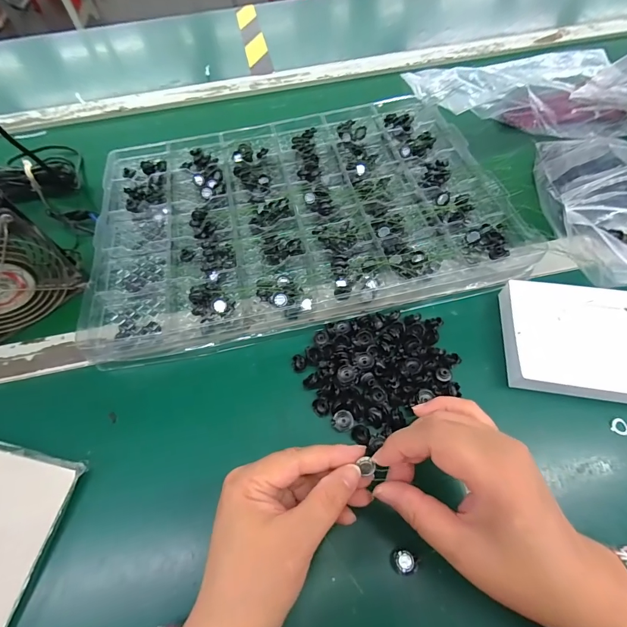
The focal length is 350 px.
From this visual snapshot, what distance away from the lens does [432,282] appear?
35.4cm

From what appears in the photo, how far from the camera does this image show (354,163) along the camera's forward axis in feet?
1.414

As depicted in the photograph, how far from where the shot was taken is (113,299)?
347 mm

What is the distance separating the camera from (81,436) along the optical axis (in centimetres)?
29.7

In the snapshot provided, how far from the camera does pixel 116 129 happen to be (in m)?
0.565

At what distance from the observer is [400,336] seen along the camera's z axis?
32.2 cm

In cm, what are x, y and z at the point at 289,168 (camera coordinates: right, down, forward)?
(-3.2, -19.3, 45.9)

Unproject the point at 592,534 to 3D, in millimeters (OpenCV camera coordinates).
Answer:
(201, 159, 249)

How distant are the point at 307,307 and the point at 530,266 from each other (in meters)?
0.224

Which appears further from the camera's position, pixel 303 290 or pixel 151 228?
pixel 151 228

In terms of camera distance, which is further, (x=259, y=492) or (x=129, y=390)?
(x=129, y=390)

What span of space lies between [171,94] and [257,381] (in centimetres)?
53.9

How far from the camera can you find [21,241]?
0.308 metres

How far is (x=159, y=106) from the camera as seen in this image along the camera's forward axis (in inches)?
23.14

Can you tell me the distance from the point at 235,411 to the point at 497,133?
53.6 centimetres

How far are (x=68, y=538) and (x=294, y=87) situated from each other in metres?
0.655

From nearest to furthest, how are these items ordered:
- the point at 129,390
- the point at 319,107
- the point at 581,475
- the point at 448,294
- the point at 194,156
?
the point at 581,475
the point at 129,390
the point at 448,294
the point at 194,156
the point at 319,107

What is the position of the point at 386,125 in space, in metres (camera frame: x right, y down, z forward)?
(0.100, -0.259, 0.476)

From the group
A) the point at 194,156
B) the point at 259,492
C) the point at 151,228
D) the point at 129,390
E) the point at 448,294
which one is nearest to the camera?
the point at 259,492

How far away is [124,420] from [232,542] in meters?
0.183

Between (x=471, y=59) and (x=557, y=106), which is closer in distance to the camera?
(x=557, y=106)

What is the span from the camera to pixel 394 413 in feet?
0.942

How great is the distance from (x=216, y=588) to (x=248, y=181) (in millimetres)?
394
